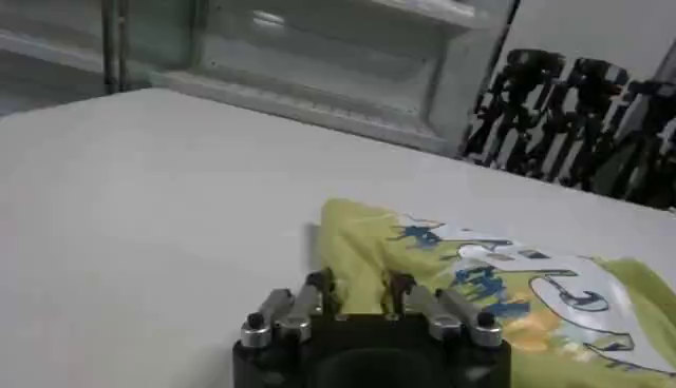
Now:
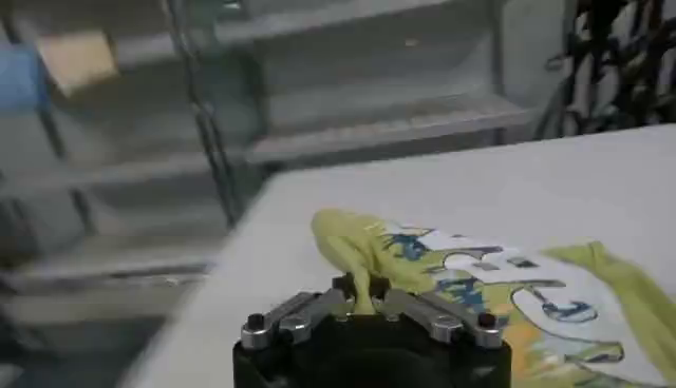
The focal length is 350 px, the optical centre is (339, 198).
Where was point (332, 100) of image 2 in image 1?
[270, 63]
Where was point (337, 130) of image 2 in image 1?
[260, 90]
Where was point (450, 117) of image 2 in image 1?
[370, 119]
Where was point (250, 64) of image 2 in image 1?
out of view
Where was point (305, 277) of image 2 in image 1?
[90, 159]
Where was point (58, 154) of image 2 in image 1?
out of view
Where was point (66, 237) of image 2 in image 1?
out of view
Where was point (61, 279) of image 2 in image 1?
out of view
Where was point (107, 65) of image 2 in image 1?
out of view
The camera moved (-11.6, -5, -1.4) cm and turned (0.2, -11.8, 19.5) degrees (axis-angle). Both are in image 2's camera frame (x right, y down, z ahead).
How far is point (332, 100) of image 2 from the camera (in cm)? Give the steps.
Same point in image 1: (270, 63)
Lens distortion: small
Corrected for the turn = (270, 63) rotated by (-0.2, 11.8, -19.5) degrees = (302, 86)
Parallax in x = 302 - 332 = -30 px
Pixels from centre = 302 - 339 = -37 px
Depth = (focal length · move right - pixels from centre · move ahead) / parallax = (350 · (-11.6) - (-37) · (-1.4)) / (-30) = (-4060 - 51.8) / (-30) = -4111.8 / (-30) = 137.1 cm
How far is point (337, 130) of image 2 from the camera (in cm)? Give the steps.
Same point in image 1: (260, 90)
Lens distortion: small
Corrected for the turn = (260, 90) rotated by (-0.2, 11.8, -19.5) degrees = (302, 114)
Parallax in x = 302 - 337 = -35 px
Pixels from centre = 302 - 339 = -37 px
Depth = (focal length · move right - pixels from centre · move ahead) / parallax = (350 · (-11.6) - (-37) · (-1.4)) / (-35) = (-4060 - 51.8) / (-35) = -4111.8 / (-35) = 117.5 cm
